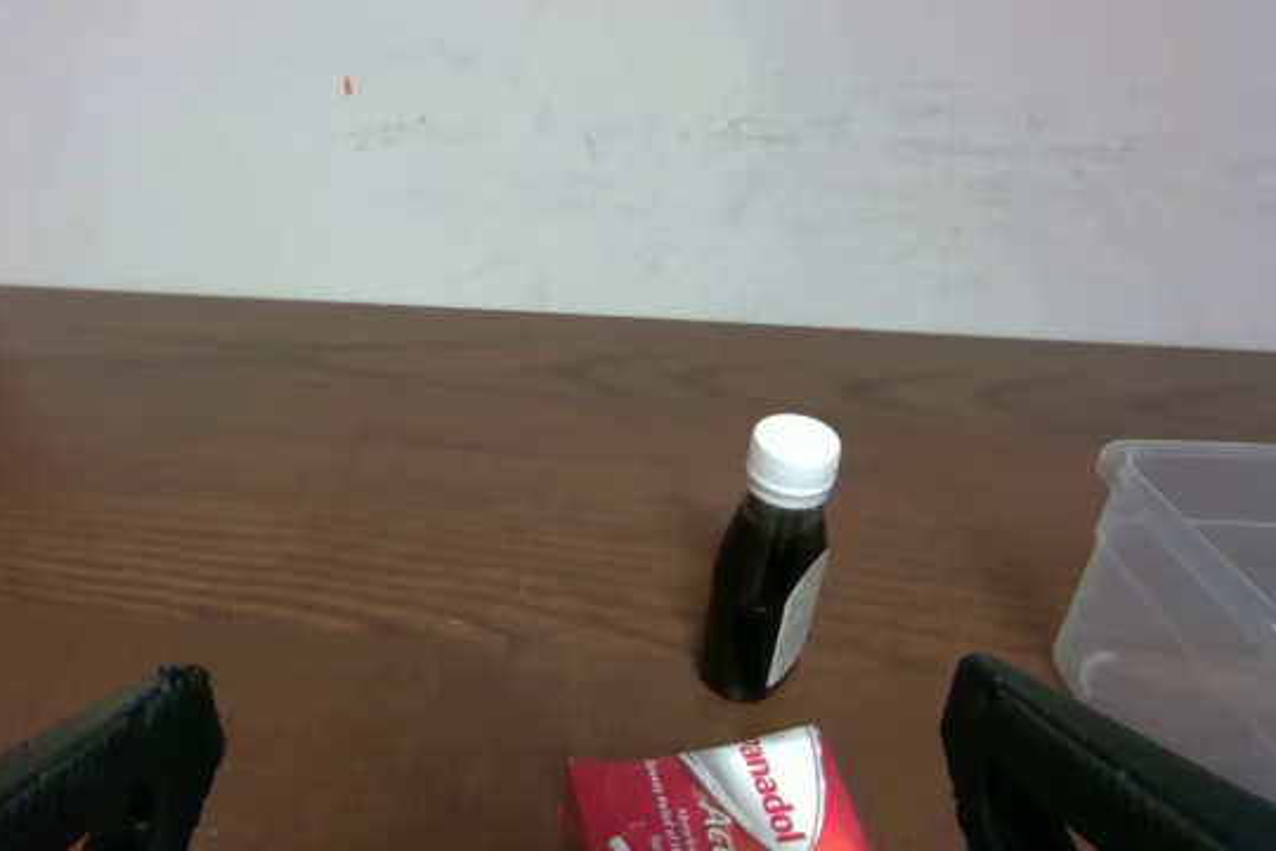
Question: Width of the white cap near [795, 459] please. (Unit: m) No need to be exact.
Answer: Around 0.03 m.

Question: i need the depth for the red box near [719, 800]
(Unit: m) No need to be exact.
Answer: Around 0.23 m.

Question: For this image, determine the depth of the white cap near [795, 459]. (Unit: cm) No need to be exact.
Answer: Around 25 cm.

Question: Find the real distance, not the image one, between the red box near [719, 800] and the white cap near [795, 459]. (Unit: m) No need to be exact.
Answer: Around 0.11 m.

